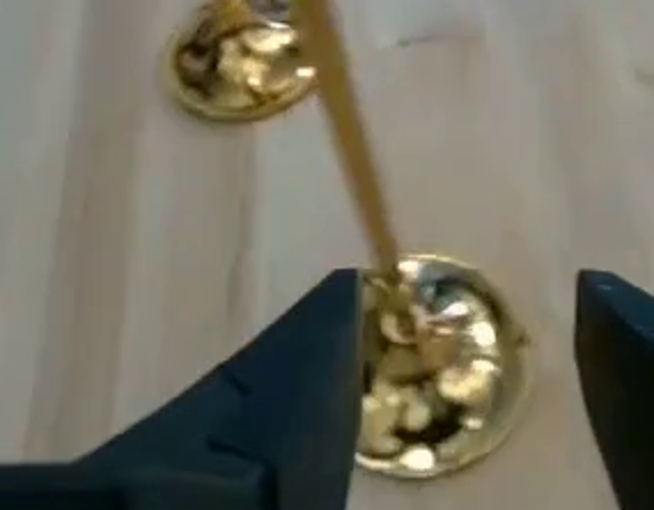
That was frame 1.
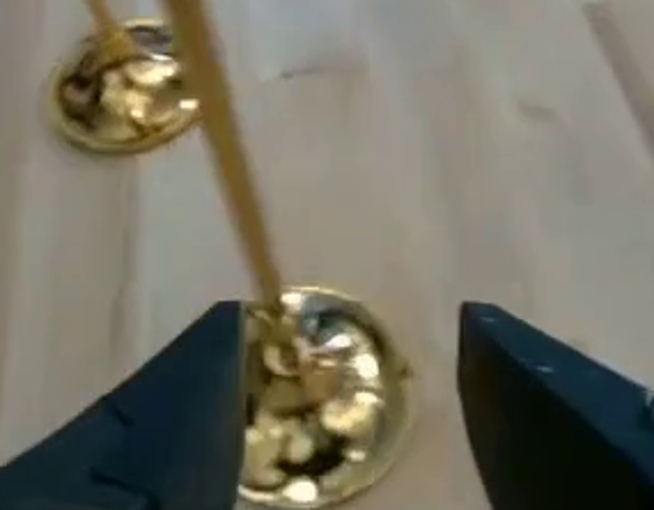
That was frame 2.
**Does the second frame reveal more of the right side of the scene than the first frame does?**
yes

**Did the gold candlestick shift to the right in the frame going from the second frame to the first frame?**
yes

